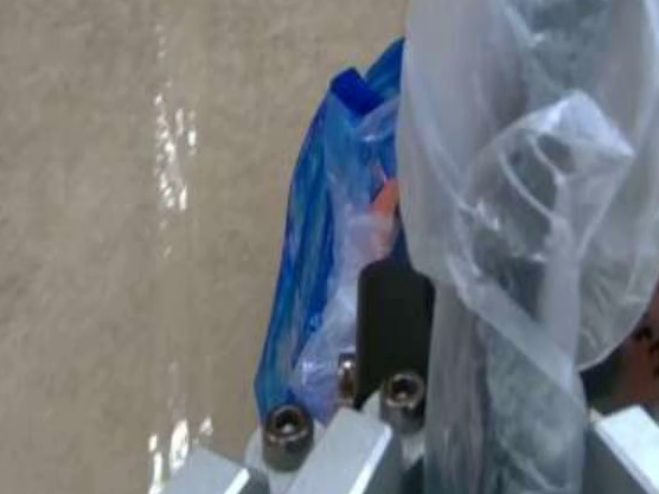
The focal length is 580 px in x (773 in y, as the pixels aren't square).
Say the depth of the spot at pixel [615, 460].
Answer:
Estimated at 7.9 centimetres.
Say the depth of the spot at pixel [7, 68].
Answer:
Estimated at 49.0 centimetres.
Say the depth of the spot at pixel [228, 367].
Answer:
Estimated at 42.2 centimetres.
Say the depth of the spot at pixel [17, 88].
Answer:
Estimated at 48.5 centimetres.
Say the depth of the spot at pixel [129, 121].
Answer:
Estimated at 48.2 centimetres.
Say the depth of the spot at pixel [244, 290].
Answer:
Estimated at 44.1 centimetres.
